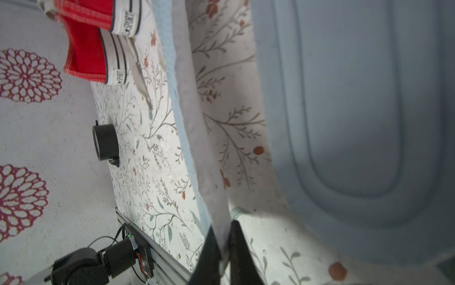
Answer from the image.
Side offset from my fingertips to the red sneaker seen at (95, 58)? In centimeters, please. 20.5 cm to the left.
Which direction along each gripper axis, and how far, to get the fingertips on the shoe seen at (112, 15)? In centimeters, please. 13.2 cm to the left, 12.5 cm up and 16.0 cm forward.
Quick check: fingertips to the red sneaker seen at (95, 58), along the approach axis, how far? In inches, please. 8.2 in.
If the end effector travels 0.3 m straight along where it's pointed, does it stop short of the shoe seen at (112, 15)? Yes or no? No.
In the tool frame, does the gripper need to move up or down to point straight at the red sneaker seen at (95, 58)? Up.
